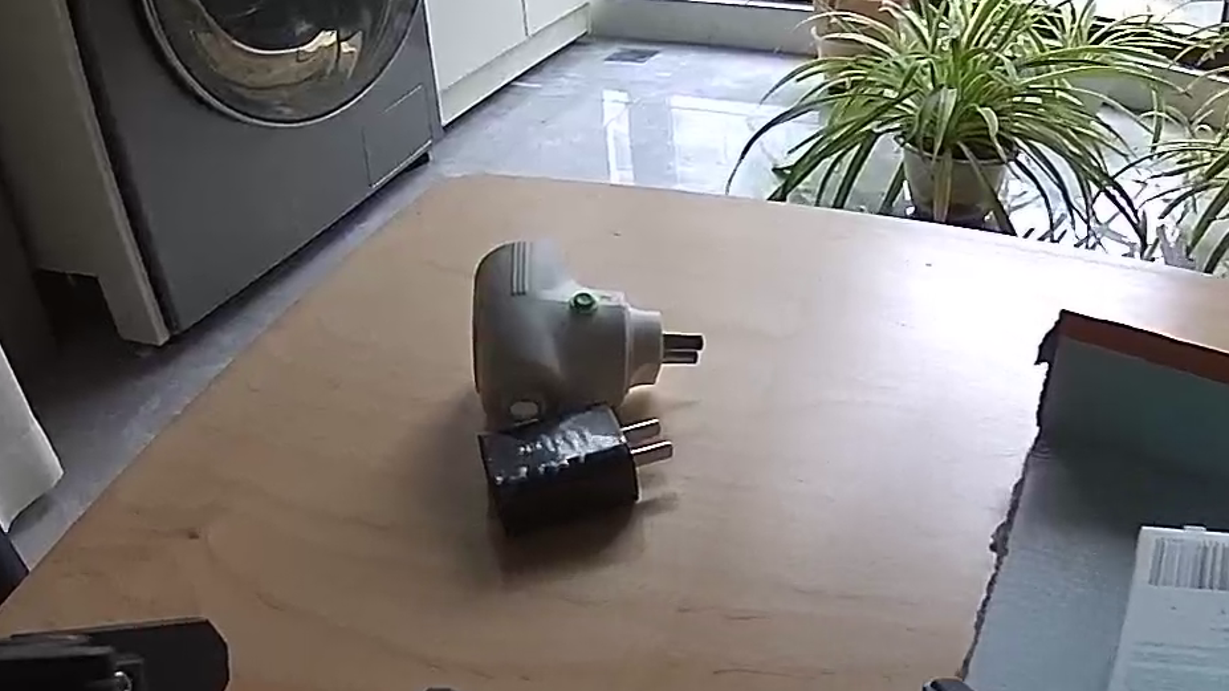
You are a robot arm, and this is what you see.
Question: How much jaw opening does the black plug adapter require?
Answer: 3.2 cm

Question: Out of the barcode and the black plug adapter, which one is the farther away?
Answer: the black plug adapter

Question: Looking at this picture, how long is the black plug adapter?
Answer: 6.0 cm

